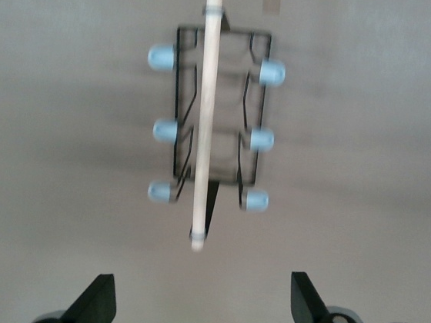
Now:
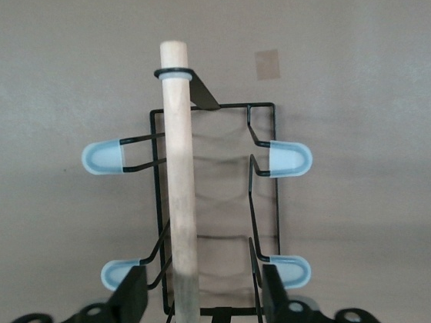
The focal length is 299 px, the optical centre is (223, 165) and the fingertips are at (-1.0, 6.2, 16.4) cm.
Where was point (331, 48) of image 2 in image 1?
out of view
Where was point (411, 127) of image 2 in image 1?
[367, 67]
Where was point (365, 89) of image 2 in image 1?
[340, 33]
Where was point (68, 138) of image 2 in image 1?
[110, 40]
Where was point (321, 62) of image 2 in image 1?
[312, 6]
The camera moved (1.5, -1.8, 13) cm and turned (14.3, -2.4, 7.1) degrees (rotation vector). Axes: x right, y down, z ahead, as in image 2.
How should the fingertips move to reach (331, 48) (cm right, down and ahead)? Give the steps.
Match in image 1: out of view, so can't triangulate
Depth by eye ~ 30.3 cm
Right of the camera ~ 11.0 cm
Down from the camera ~ -12.0 cm
From the fingertips = (right, down, depth) - fingertips = (11.0, -12.0, 30.3) - (-1.0, 6.2, 16.4) = (12.0, -18.2, 13.9) cm
If I closed now, would that point be between the fingertips? no
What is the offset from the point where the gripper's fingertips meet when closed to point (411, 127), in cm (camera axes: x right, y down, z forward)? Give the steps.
Match in image 1: (367, 67)
Lens distortion: small
Without the rotation = (367, 67) rotated by (-14.3, 2.4, -7.1) degrees = (366, 127)
Shift in x = 366 - 411 = -45 px
Pixels from centre = 366 - 223 = 143 px
Depth = (focal length * move right - pixels from centre * move ahead) / shift = (299 * 1.5 - 143 * 13) / (-45) = (448.5 - 1859) / (-45) = -1410.5 / (-45) = 31.3 cm
Right of the camera ~ 19.9 cm
Down from the camera ~ -4.1 cm
From the fingertips = (right, down, depth) - fingertips = (19.9, -4.1, 31.3) - (-1.0, 6.2, 16.4) = (20.9, -10.3, 14.9) cm
If I closed now, would that point be between the fingertips? no
